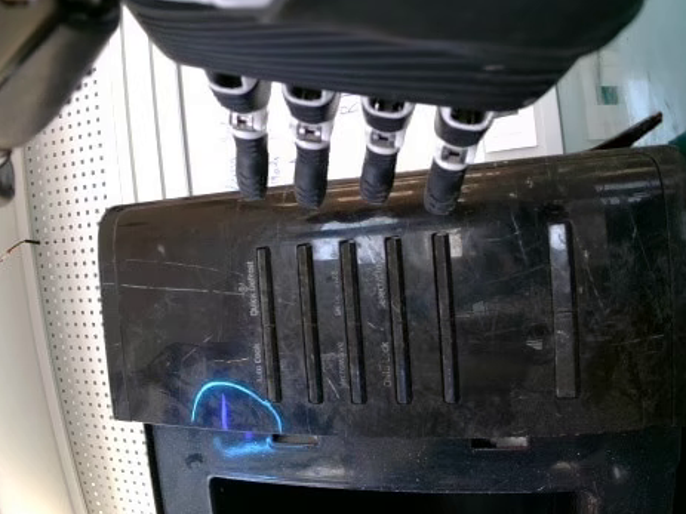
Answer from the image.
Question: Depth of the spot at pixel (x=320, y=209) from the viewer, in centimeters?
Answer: I'd say 21.2 centimeters.

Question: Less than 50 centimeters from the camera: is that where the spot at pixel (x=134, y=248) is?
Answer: yep

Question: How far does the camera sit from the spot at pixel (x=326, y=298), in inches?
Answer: About 8.3 inches from the camera.

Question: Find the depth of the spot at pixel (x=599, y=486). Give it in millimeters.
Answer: 200 millimeters or so.

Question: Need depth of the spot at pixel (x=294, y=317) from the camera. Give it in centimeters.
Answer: 21.4 centimeters or so.

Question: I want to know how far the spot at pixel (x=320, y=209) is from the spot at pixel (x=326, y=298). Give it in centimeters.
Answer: Best guess: 3.4 centimeters.

